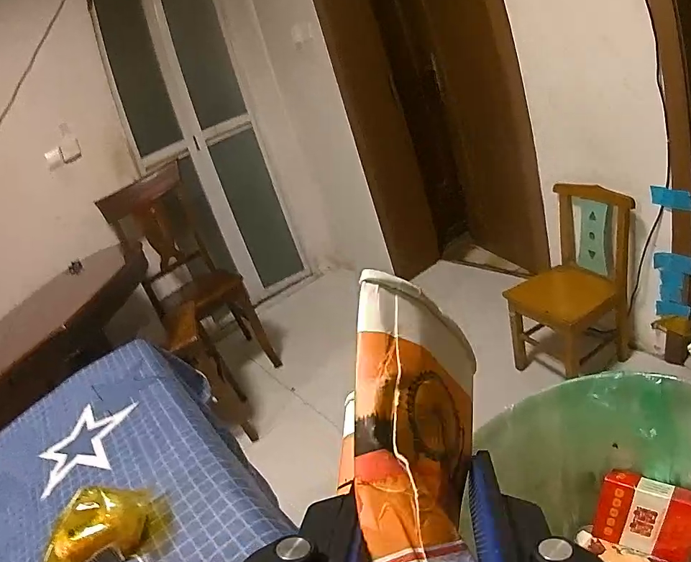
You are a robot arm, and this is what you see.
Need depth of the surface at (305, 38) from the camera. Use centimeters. 177.4
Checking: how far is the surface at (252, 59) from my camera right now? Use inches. 81.2
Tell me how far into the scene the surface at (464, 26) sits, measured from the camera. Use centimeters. 150.6
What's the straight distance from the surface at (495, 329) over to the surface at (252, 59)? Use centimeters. 177.9
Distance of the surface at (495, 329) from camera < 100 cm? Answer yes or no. No.
